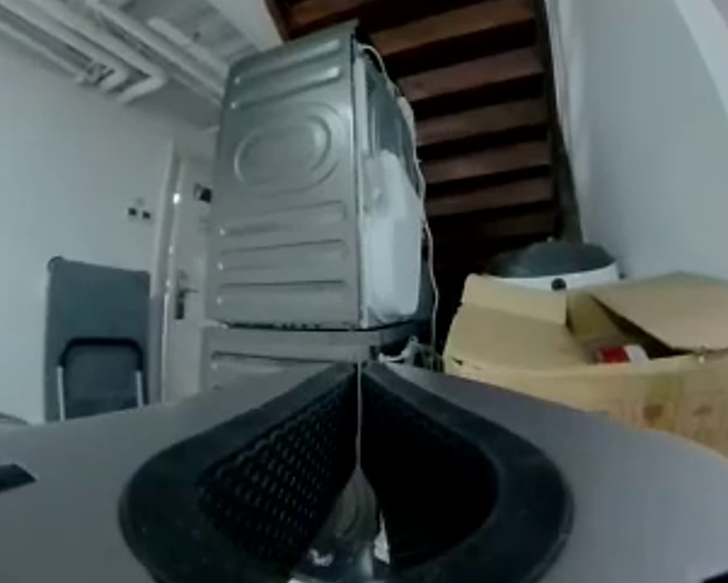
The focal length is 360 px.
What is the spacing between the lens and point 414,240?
99.4 cm

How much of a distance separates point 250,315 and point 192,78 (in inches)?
67.05

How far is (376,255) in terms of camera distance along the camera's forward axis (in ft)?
2.77

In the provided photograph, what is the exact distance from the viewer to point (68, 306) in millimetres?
1594

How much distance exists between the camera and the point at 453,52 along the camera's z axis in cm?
142.0

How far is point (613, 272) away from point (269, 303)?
3.741ft

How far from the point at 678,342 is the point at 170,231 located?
259.0cm

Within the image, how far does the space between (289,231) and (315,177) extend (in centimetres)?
14.7

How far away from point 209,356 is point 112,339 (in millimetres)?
1245

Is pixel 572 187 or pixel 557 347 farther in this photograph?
pixel 572 187

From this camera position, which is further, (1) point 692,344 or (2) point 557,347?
(2) point 557,347

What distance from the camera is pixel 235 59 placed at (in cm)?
189.5

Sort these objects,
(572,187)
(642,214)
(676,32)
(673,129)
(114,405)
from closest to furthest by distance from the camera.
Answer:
(676,32), (673,129), (642,214), (114,405), (572,187)

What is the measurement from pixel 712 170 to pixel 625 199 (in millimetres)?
684

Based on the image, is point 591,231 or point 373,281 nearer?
point 373,281

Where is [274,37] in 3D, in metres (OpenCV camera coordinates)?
(-0.484, -1.270, 1.537)

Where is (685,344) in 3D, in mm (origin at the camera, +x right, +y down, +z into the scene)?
(374, 88, 362)

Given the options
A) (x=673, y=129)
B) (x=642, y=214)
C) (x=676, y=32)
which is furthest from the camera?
(x=642, y=214)

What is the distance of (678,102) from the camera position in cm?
62.3

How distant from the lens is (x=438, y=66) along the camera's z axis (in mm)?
1526

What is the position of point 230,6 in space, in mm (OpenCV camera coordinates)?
(-658, -1291, 1307)

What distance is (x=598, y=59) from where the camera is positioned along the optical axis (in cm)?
105.4

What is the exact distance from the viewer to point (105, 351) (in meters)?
1.78
